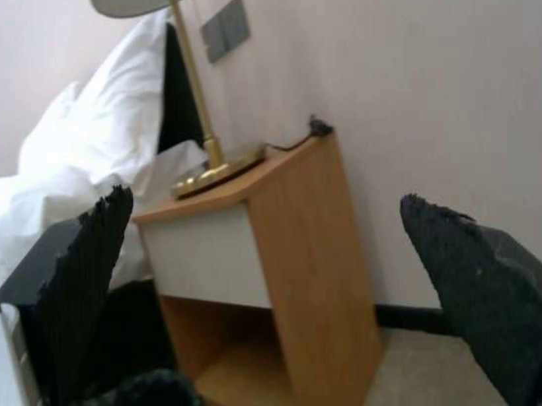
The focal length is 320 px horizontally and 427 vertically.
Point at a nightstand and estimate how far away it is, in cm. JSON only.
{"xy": [258, 261], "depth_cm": 52.5}
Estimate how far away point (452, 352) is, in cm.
69.7
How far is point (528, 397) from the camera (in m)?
0.075
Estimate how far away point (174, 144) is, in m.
1.067
